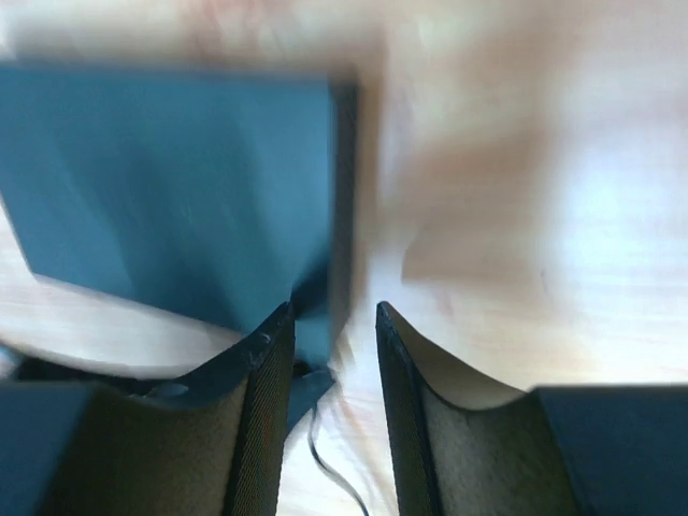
Prompt: Is the separation between the spot at [215, 36] and the camera under 30 cm? Answer in JSON.
Response: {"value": true}

Prompt: Checking: how far is the spot at [383, 460] from my camera right now? In centimeters, please. Answer in JSON.
Response: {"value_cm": 21.2}

Prompt: How far does the camera sit from the spot at [641, 369]? In centimeters, please. Answer in JSON.
Response: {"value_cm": 14.1}

